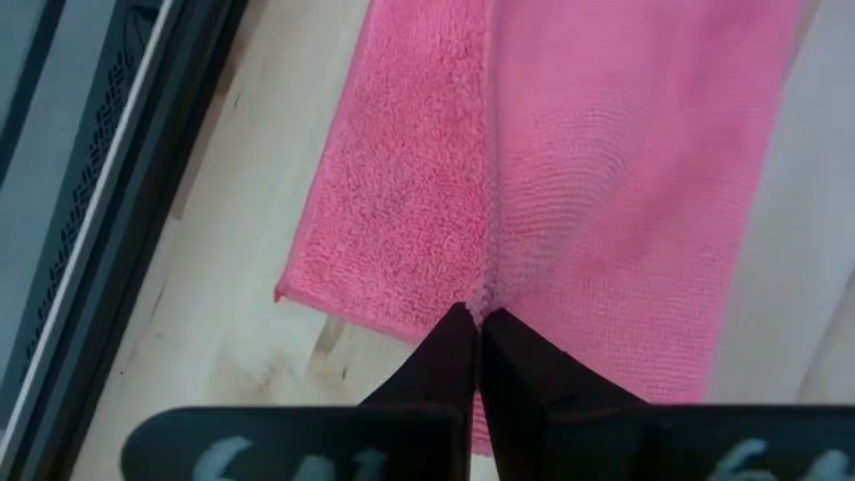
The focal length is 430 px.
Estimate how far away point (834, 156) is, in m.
0.152
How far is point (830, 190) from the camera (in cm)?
15.2
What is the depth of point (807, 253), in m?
0.153
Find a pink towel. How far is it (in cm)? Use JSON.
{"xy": [609, 114], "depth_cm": 14.6}
